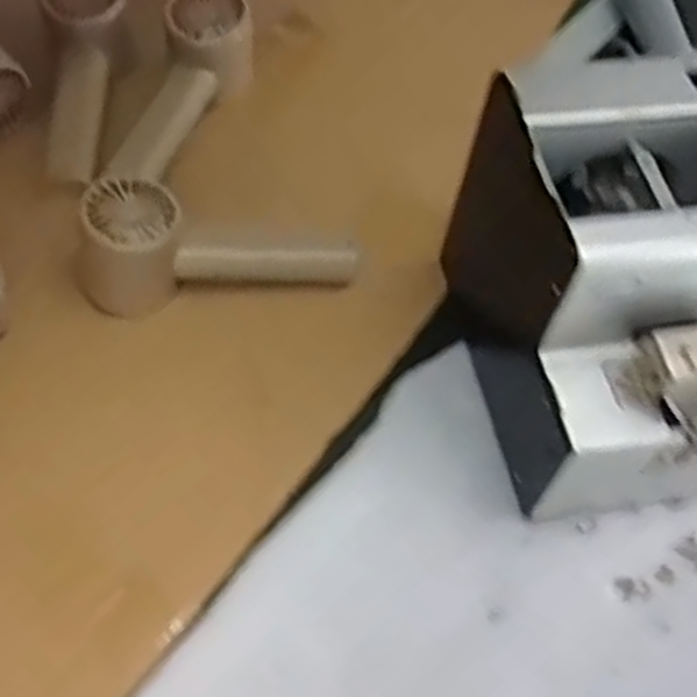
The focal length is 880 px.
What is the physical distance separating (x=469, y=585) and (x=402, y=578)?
0.113 ft

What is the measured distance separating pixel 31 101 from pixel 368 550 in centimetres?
34.8

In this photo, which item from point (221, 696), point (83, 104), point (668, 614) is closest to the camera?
point (221, 696)

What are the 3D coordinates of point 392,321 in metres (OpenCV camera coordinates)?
(0.025, -0.014, 0.514)

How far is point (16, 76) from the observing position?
0.558m

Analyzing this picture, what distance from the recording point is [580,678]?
0.415 meters

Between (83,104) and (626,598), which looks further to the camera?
(83,104)

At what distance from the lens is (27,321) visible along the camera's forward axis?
0.485 meters

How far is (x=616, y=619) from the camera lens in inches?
17.25

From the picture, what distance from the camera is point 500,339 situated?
1.678 feet

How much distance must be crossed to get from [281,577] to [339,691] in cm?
6.2

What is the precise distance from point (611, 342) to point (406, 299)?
12.6cm

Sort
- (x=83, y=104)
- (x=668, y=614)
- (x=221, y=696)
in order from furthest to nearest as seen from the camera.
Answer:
(x=83, y=104) > (x=668, y=614) > (x=221, y=696)

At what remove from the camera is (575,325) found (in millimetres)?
421

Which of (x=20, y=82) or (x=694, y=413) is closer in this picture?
(x=694, y=413)

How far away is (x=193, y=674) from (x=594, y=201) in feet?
1.041

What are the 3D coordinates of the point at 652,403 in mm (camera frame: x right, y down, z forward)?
(142, 27, 420)

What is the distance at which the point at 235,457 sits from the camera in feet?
1.471

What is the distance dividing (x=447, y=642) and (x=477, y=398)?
0.144 metres

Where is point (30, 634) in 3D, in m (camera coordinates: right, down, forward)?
(-0.158, 0.142, 0.418)

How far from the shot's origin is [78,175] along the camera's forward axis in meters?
0.537

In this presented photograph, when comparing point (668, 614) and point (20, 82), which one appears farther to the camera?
point (20, 82)

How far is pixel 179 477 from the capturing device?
1.460 feet
